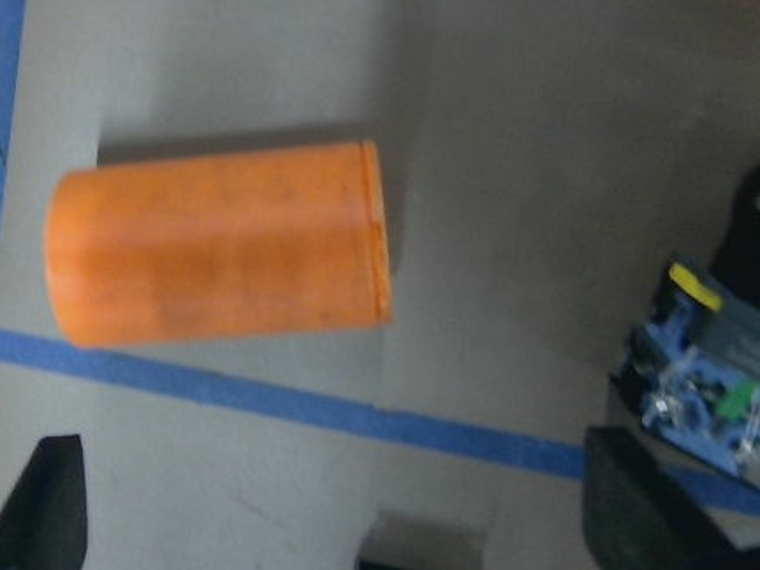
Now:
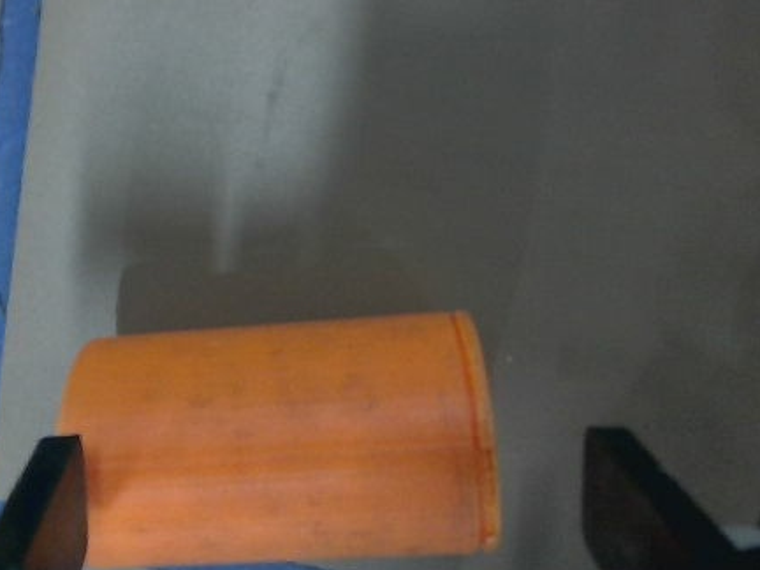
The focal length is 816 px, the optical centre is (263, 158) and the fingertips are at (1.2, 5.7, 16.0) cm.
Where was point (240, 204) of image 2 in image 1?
[195, 69]
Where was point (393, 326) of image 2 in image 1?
[312, 148]
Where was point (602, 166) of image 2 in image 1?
[484, 31]
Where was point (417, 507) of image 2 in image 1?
[324, 271]
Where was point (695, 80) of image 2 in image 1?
out of view
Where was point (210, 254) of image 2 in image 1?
[171, 111]
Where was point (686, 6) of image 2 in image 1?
out of view
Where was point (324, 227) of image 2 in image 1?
[263, 86]
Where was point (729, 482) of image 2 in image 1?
[599, 301]
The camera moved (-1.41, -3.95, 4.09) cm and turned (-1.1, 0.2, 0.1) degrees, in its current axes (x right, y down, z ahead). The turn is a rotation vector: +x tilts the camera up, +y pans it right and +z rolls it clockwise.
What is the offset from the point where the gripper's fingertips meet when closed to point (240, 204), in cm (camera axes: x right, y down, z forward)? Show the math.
In image 1: (195, 69)
Lens distortion: small
With the camera's turn undone = (195, 69) rotated by (1.1, -0.2, -0.1) degrees = (192, 53)
Parallax in y = 53 - 204 = -151 px
Pixels from centre = 53 - 158 = -105 px
Depth = (focal length * move down - pixels from centre * move ahead) / parallax = (816 * (-3.95) - (-105) * 4.09) / (-151) = (-3223.2 - (-429.45)) / (-151) = -2793.75 / (-151) = 18.5 cm
Right of the camera = (x - centre x) * depth / focal length = (240 - 263) * 18.5 / 816 = -0.5 cm
Down from the camera = (y - centre y) * depth / focal length = (204 - 158) * 18.5 / 816 = 1.0 cm
From the fingertips = (right, down, depth) - fingertips = (-0.5, 1.0, 18.5) - (1.2, 5.7, 16.0) = (-1.7, -4.7, 2.5) cm
Would the fingertips close on that exact spot? no
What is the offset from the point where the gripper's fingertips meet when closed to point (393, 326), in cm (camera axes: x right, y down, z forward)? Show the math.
In image 1: (312, 148)
Lens distortion: small
With the camera's turn undone = (312, 148) rotated by (1.1, -0.2, -0.1) degrees = (309, 132)
Parallax in y = 132 - 326 = -194 px
Pixels from centre = 132 - 158 = -26 px
Depth = (focal length * move down - pixels from centre * move ahead) / parallax = (816 * (-3.95) - (-26) * 4.09) / (-194) = (-3223.2 - (-106.34)) / (-194) = -3116.86 / (-194) = 16.1 cm
Right of the camera = (x - centre x) * depth / focal length = (393 - 263) * 16.1 / 816 = 2.6 cm
Down from the camera = (y - centre y) * depth / focal length = (326 - 158) * 16.1 / 816 = 3.3 cm
From the fingertips = (right, down, depth) - fingertips = (2.6, 3.3, 16.1) - (1.2, 5.7, 16.0) = (1.4, -2.4, 0.1) cm
Would the fingertips close on that exact spot? no
